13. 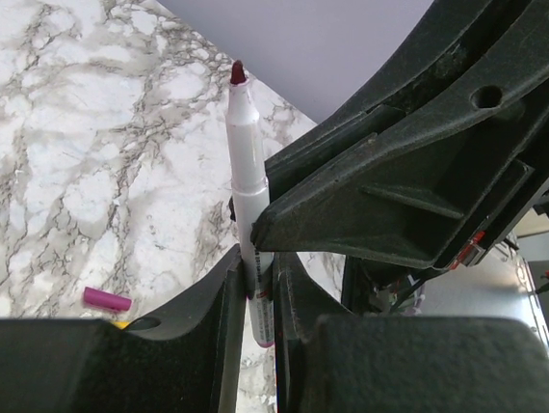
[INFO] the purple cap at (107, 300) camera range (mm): 334
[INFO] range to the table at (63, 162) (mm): 386
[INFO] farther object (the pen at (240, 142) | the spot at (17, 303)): spot at (17, 303)
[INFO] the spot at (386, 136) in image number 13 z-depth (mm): 111
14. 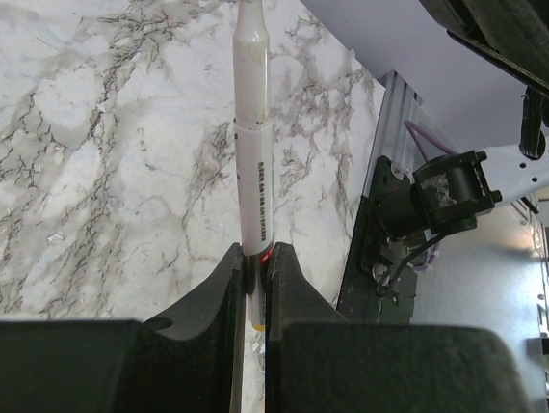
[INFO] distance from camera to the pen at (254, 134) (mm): 92
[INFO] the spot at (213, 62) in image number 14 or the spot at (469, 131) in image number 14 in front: spot at (213, 62) in image number 14
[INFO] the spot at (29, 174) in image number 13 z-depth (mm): 359
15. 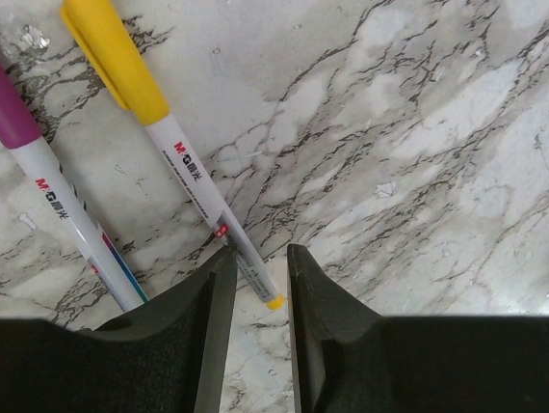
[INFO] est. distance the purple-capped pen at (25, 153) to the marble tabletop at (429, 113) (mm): 158
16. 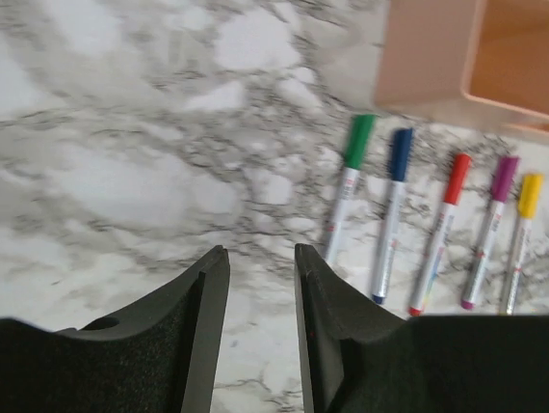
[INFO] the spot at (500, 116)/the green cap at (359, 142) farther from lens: green cap at (359, 142)
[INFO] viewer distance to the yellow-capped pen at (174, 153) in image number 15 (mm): 128
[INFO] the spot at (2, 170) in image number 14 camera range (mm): 269
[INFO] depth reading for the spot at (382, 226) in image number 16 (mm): 300
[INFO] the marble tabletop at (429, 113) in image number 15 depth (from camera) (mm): 170
